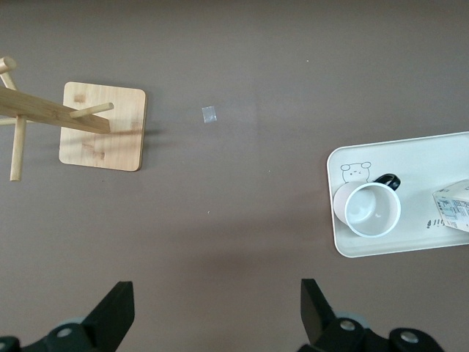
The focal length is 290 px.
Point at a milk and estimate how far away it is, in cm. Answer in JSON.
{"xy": [454, 211], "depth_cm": 51.6}
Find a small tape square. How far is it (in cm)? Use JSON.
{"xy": [209, 114], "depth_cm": 55.8}
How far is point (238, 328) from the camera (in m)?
0.579
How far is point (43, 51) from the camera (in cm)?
55.7
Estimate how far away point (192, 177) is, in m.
0.565
